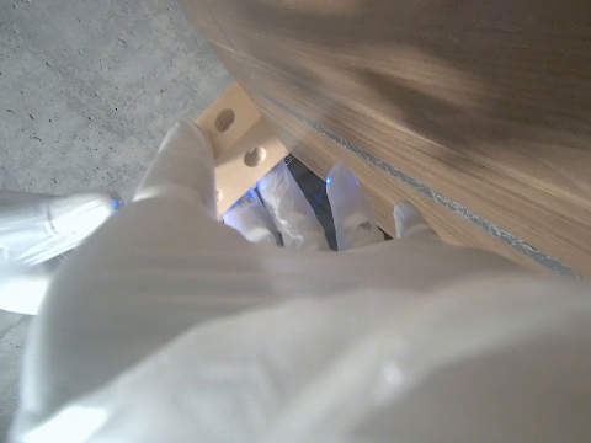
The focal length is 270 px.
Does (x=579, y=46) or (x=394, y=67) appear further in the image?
(x=394, y=67)

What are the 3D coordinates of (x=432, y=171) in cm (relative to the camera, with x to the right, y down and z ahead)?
(12.0, -4.0, 23.5)

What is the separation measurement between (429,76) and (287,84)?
0.271 m

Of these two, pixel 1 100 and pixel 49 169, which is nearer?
pixel 1 100

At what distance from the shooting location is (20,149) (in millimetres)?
633

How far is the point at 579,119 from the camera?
0.109 metres

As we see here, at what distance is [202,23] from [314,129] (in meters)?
0.335

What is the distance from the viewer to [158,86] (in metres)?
0.702

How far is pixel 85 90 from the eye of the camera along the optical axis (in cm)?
64.2

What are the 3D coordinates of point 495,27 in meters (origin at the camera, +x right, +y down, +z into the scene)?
(0.083, -0.074, 0.112)

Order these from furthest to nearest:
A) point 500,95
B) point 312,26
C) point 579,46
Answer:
point 312,26 → point 500,95 → point 579,46

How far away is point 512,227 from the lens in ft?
0.641

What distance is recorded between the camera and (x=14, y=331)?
0.831 meters

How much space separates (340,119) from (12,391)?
129.3 cm

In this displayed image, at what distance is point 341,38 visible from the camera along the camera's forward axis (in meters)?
0.208

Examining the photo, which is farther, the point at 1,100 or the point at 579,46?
the point at 1,100

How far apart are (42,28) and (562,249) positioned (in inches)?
33.44

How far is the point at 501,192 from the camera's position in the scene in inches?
7.05

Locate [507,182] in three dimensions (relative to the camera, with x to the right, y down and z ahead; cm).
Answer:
(13.5, -2.3, 16.8)

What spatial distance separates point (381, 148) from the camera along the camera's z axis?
28.9 cm

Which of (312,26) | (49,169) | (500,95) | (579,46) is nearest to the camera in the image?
(579,46)

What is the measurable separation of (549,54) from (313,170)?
655 millimetres

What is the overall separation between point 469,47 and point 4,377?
4.422 feet
